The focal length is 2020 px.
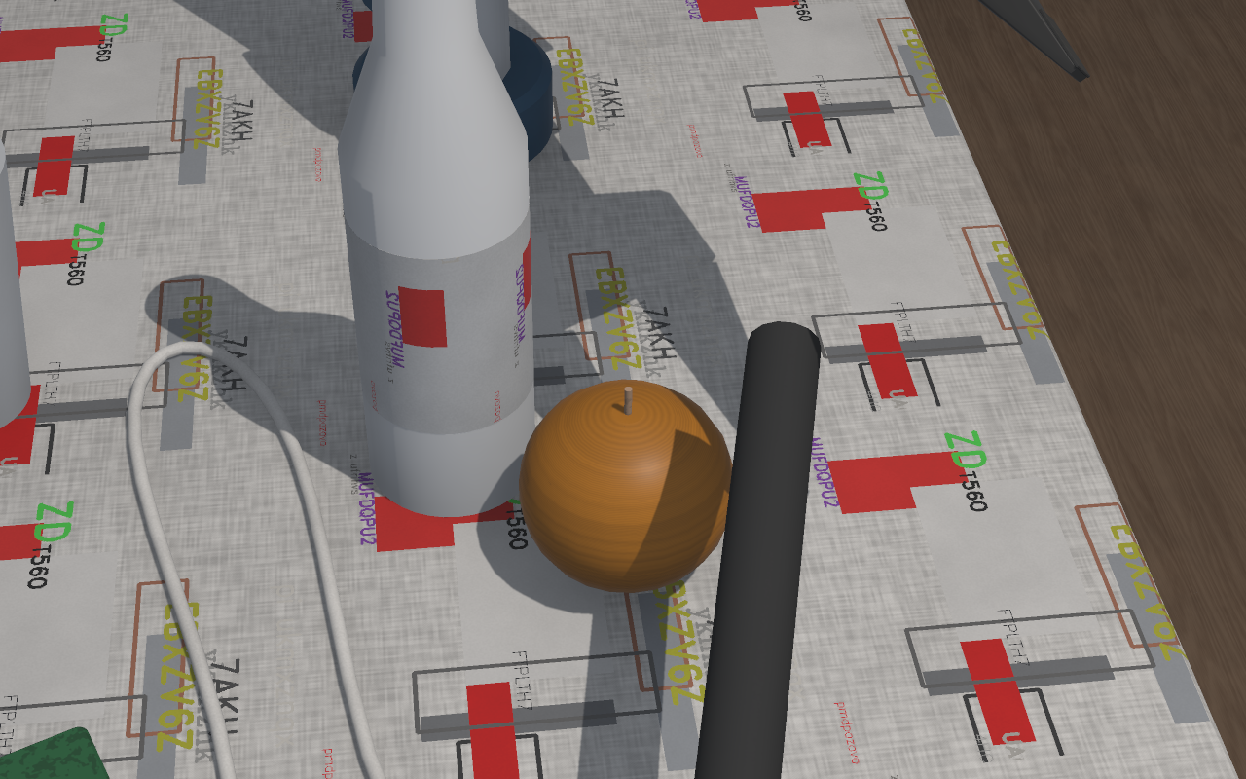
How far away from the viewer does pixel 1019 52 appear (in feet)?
7.996

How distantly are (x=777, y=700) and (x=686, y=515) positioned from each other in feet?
0.427

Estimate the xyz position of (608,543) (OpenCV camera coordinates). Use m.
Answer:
(-0.004, 0.049, 0.644)

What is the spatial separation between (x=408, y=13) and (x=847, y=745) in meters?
0.263

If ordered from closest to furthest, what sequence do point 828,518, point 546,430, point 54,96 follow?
point 546,430, point 828,518, point 54,96

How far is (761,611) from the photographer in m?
0.535

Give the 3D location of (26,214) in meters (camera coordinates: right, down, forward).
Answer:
(-0.247, -0.072, 0.837)

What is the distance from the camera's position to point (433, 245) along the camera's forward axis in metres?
0.629

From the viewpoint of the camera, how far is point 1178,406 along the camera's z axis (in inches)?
77.45

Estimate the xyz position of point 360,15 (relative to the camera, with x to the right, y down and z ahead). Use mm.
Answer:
(-124, -177, 955)

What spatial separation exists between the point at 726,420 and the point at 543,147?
0.597 ft

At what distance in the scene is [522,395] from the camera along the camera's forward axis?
69.2cm

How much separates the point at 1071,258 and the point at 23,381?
156.5 cm

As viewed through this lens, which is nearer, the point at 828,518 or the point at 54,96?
the point at 828,518

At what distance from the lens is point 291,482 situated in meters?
0.721

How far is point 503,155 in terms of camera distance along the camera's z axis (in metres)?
0.624

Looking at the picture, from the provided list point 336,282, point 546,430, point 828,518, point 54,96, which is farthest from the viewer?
point 54,96

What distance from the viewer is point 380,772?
0.621m

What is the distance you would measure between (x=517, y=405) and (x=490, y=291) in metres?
0.057

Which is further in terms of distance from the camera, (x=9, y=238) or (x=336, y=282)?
(x=336, y=282)

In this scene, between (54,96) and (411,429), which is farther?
(54,96)

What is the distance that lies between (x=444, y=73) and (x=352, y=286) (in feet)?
0.307

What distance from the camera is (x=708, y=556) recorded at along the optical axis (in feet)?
2.194
